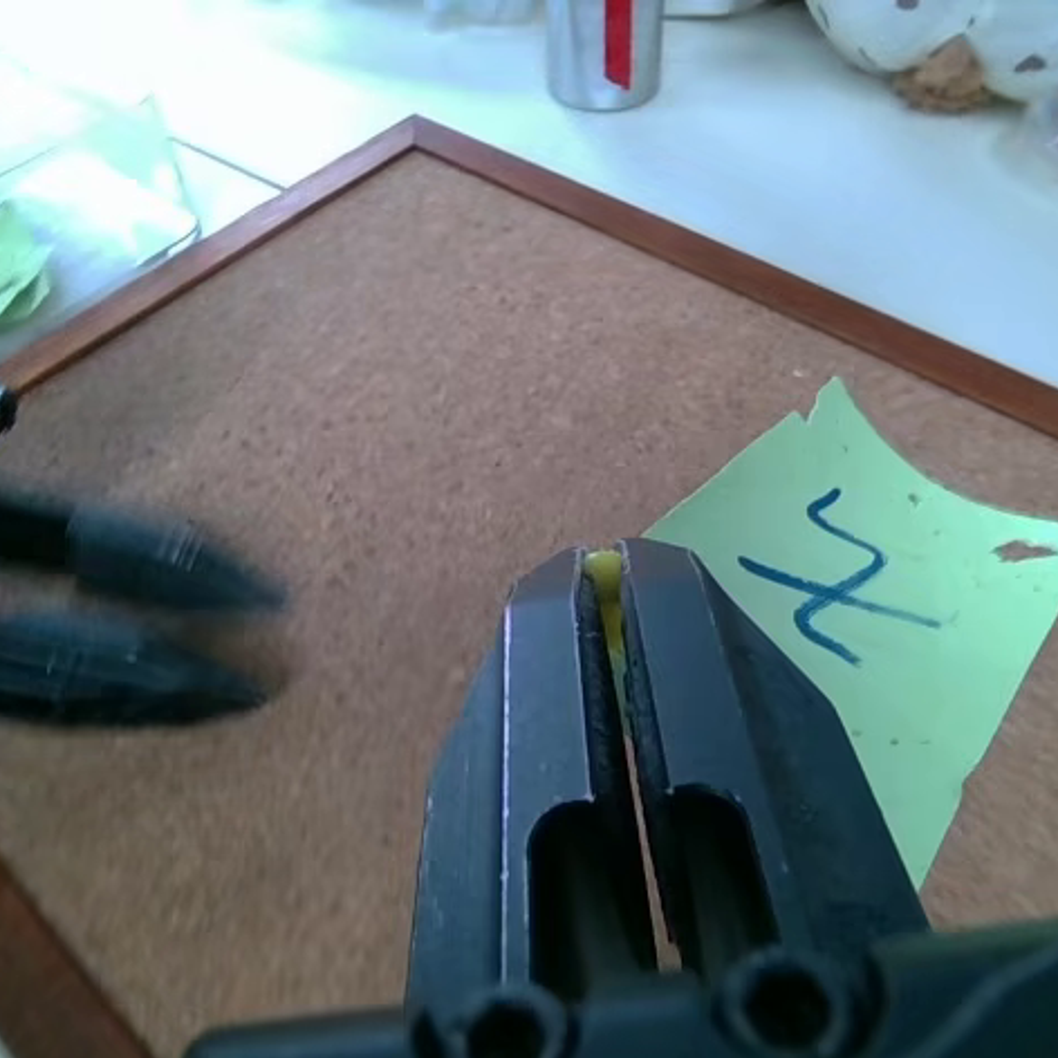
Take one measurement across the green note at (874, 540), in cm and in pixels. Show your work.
Actual size ≈ 9.9 cm
Edge pixels: (780, 422), (1007, 708)
Size in the image = √((1007 - 780)² + (708 - 422)²) = 365 px
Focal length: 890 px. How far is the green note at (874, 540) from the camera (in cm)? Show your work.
Depth = focal length × actual size / size in the image = 890 × 9.9 / 365 = 24.1 cm
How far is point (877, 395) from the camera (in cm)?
26.9
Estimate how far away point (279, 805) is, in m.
0.20
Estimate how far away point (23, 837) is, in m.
0.19
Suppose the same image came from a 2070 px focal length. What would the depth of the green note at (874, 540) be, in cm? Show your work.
Depth = focal length × actual size / size in the image = 2070 × 9.9 / 365 = 56.1 cm
